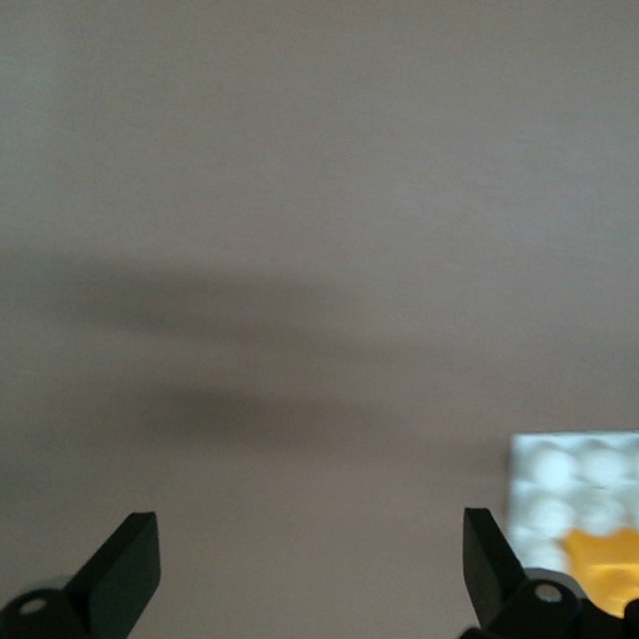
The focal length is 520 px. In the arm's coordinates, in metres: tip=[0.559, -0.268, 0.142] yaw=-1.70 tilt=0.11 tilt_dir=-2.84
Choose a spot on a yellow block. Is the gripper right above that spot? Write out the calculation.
Yellow block: at (635, 566)
Going straight down, the gripper lands at: (317, 382)
Offset right in the image ≈ 0.181 m
Offset up in the image ≈ -0.106 m
Image right, in the arm's axes = (cos(yaw), sin(yaw)) = (cos(-1.70), sin(-1.70)) = (-0.129, -0.992)
Image up, in the arm's axes = (-sin(yaw), cos(yaw)) = (0.992, -0.129)
Move = offset right × image right + offset up × image up = 0.181 × (-0.129, -0.992) + (-0.106) × (0.992, -0.129) = (-0.129, -0.166) m
Target = tip + move = (0.559, -0.268) + (-0.129, -0.166) = (0.430, -0.434) m
Length of the move = √((-0.129)² + (-0.166)²) = 0.210 m
Lined up (within 0.02 m)? 0.210 ≥ 0.02, so no
